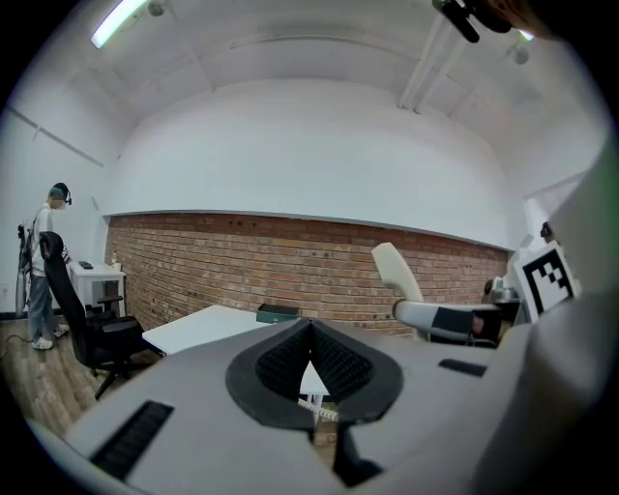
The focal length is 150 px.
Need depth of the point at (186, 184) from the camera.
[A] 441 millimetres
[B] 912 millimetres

[B]

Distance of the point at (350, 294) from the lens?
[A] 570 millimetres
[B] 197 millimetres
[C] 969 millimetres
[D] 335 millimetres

[C]

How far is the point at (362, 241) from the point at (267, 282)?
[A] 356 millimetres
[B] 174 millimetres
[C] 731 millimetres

[C]

